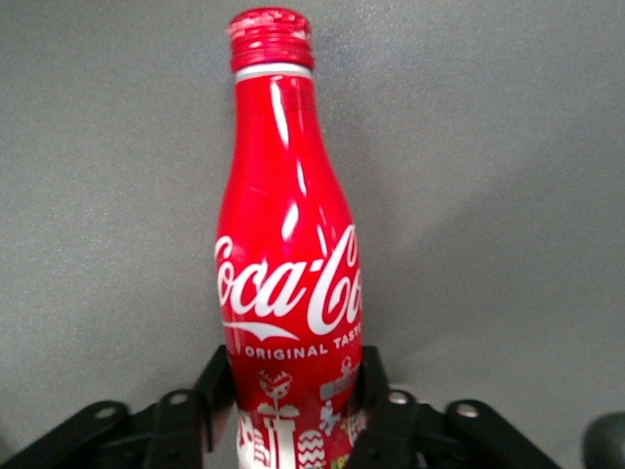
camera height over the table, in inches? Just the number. 6.4
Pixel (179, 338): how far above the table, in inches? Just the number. 0.0
